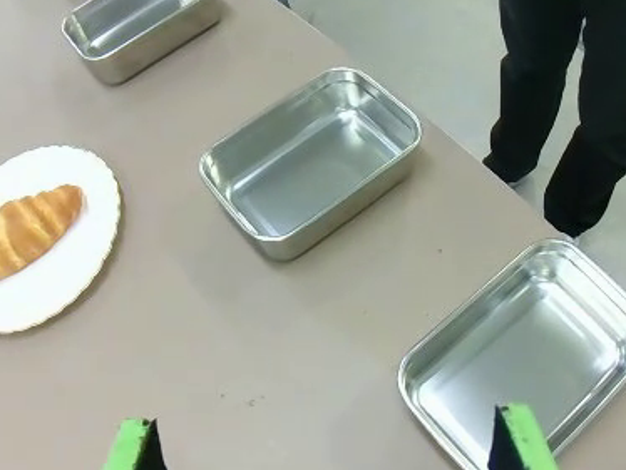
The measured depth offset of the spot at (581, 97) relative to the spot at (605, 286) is 25 in.
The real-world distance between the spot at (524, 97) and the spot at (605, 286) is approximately 37 in.
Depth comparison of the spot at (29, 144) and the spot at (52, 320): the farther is the spot at (29, 144).
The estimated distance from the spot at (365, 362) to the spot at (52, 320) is 12 in.
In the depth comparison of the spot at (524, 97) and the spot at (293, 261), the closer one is the spot at (293, 261).
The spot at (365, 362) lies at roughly 19 in from the camera.
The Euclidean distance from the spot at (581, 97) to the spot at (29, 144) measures 38 in.
